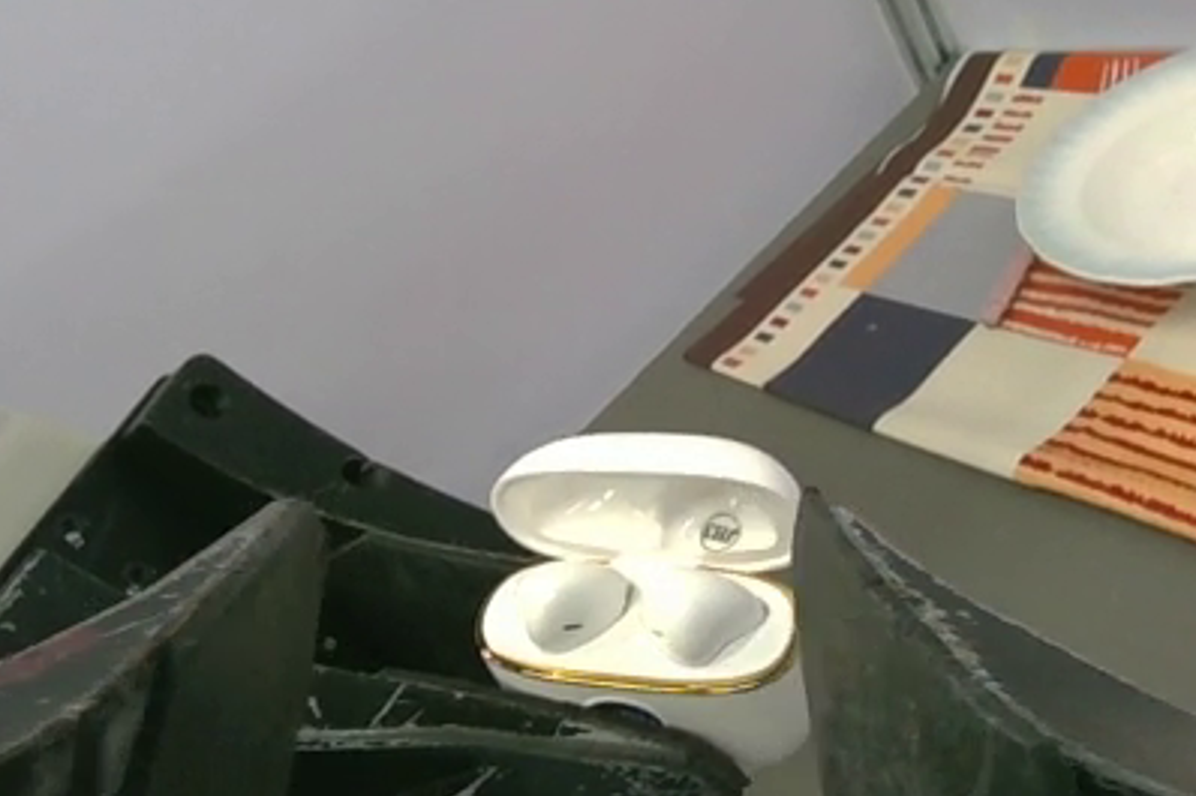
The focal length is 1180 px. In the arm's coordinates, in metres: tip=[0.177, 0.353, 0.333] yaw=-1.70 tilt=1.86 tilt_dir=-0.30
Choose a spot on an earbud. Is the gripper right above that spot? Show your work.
Earbud: at (572, 605)
Going straight down, the gripper lands at: (742, 778)
Error right in the picture ≈ -0.015 m
Error up in the picture ≈ 0.021 m
Picture right, in the arm's axes = (cos(yaw), sin(yaw)) = (cos(-1.70), sin(-1.70)) = (-0.129, -0.992)
Picture up, in the arm's axes = (-sin(yaw), cos(yaw)) = (0.992, -0.129)
Move = error right × picture right + error up × picture up = -0.015 × (-0.129, -0.992) + 0.021 × (0.992, -0.129) = (0.023, 0.012) m
Goal = tip + move = (0.177, 0.353) + (0.023, 0.012) = (0.200, 0.365) m
Length of the move = √(0.023² + 0.012²) = 0.026 m
Lined up (within 0.02 m)? 0.026 ≥ 0.02, so no
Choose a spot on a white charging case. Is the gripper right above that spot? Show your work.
White charging case: at (638, 506)
Going straight down, the gripper lands at: (742, 778)
Error right in the picture ≈ 0.000 m
Error up in the picture ≈ 0.032 m
Picture right, in the arm's axes = (cos(yaw), sin(yaw)) = (cos(-1.70), sin(-1.70)) = (-0.129, -0.992)
Picture up, in the arm's axes = (-sin(yaw), cos(yaw)) = (0.992, -0.129)
Move = error right × picture right + error up × picture up = 0.000 × (-0.129, -0.992) + 0.032 × (0.992, -0.129) = (0.032, -0.004) m
Goal = tip + move = (0.177, 0.353) + (0.032, -0.004) = (0.209, 0.349) m
Length of the move = √(0.032² + (-0.004)²) = 0.032 m
Lined up (within 0.02 m)? 0.032 ≥ 0.02, so no
